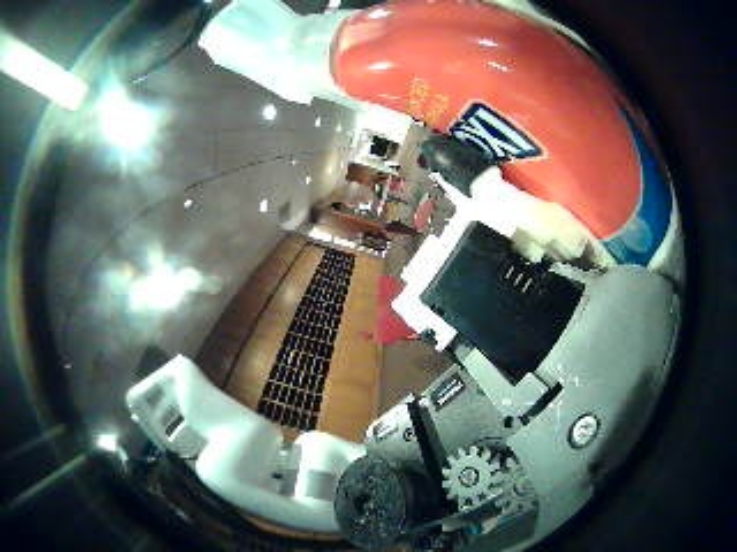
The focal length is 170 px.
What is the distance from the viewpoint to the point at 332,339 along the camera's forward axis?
2808 millimetres

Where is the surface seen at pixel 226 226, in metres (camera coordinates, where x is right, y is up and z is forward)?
(-2.129, 0.690, 2.180)

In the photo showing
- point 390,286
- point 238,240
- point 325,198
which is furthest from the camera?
point 325,198

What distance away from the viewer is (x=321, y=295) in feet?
10.96

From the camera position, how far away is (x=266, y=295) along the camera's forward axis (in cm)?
299.5

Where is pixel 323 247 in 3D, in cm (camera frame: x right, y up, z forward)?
(-109.1, 62.0, 433.2)

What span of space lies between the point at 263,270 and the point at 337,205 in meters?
3.14

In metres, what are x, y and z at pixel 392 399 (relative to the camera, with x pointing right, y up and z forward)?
(0.316, -1.576, 1.870)

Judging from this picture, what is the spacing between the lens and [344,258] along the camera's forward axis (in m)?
4.20

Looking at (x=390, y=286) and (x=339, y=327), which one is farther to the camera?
(x=339, y=327)

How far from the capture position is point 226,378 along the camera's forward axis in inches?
73.44

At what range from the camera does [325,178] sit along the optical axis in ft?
16.80

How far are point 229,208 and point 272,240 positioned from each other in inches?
62.21

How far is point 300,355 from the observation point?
2489 mm

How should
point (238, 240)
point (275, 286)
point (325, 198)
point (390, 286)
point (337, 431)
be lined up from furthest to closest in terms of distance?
point (325, 198) > point (275, 286) > point (238, 240) > point (337, 431) > point (390, 286)

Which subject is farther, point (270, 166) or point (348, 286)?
point (348, 286)

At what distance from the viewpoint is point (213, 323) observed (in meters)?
2.31

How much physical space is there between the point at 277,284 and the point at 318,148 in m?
3.61

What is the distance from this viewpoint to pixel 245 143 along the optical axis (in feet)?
6.00

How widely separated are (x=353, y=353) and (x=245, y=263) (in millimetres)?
2561

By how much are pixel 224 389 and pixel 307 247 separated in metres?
3.41

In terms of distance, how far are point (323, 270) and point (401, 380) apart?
8.952ft
